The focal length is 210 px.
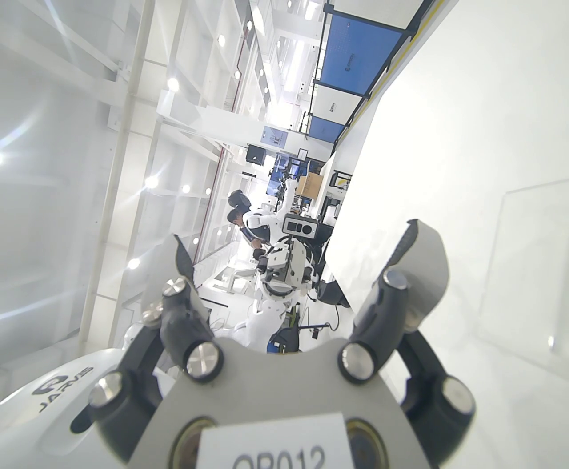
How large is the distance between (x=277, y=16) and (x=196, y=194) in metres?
5.558

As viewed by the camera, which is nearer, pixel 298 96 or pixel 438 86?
pixel 438 86

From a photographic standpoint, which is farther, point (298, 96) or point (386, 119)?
point (298, 96)

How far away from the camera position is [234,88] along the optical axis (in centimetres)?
628.6

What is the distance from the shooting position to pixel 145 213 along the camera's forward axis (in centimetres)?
462.3

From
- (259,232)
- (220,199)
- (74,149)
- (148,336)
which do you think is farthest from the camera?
(220,199)

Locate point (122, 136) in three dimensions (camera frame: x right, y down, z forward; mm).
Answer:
(-3194, -1693, 3817)

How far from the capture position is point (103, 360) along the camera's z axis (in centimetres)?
34.1

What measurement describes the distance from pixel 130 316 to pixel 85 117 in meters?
4.303

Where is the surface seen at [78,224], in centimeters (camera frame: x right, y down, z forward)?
(-376.0, 0.2, 351.3)

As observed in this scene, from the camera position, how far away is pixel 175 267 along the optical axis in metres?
0.087

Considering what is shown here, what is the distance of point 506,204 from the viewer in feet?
0.555

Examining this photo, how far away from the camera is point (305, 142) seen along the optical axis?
13.802 ft

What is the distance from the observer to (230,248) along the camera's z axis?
7103 millimetres

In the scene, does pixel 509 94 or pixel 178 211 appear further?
pixel 178 211

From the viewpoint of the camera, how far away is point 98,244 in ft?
12.426

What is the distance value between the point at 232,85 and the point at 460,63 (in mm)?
7491

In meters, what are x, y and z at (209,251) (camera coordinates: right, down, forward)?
(-2.758, 0.953, 7.034)

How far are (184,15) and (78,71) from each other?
2.346 metres

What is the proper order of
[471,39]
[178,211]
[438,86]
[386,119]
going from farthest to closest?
[178,211] > [386,119] > [438,86] > [471,39]

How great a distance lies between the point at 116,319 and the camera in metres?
4.270

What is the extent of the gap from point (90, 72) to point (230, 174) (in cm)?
384.6

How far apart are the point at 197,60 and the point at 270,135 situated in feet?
9.518
